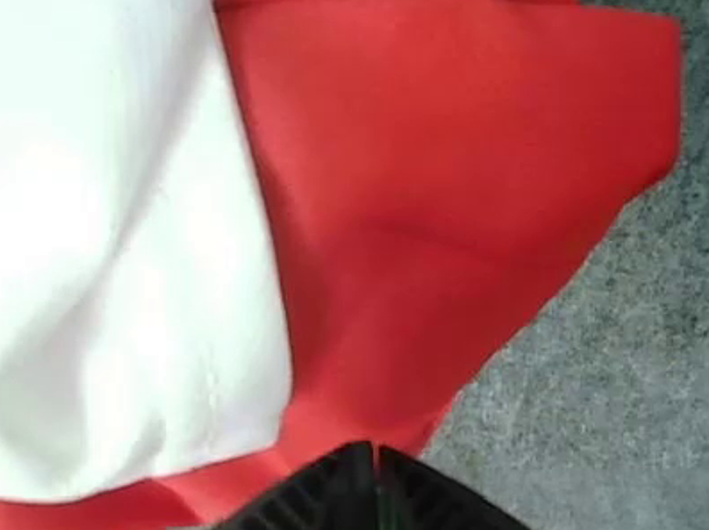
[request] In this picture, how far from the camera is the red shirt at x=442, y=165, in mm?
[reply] 115 millimetres.
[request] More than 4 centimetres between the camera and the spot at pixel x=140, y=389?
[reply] Yes.
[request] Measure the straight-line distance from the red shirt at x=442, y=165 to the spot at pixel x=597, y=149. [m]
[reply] 0.022 metres.
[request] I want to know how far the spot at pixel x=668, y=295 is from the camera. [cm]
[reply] 17.6 centimetres.
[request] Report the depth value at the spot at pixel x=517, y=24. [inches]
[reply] 4.4 inches.
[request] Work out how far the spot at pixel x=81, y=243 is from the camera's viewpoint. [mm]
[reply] 104 millimetres.
